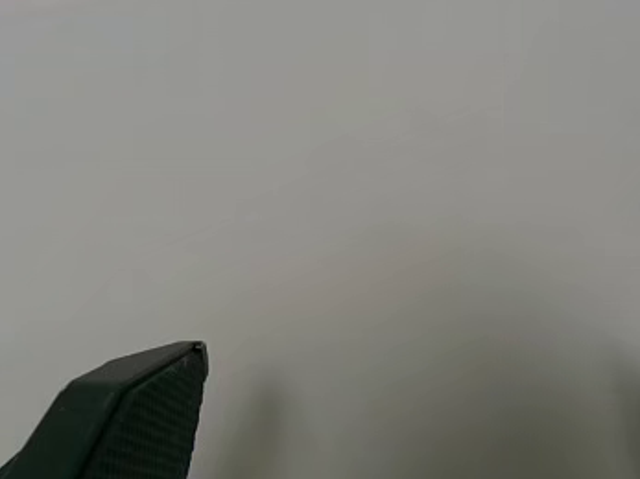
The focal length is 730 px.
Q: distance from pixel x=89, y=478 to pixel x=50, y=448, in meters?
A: Straight line: 0.005 m.
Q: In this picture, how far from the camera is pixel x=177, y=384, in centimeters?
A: Roughly 9.1 cm from the viewpoint.
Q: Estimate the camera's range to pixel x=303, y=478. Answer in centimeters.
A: Roughly 12.3 cm from the viewpoint.
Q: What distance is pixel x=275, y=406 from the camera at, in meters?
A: About 0.134 m from the camera.
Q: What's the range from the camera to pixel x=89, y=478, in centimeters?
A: I'd estimate 6.4 cm.
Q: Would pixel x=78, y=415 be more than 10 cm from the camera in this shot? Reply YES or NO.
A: NO
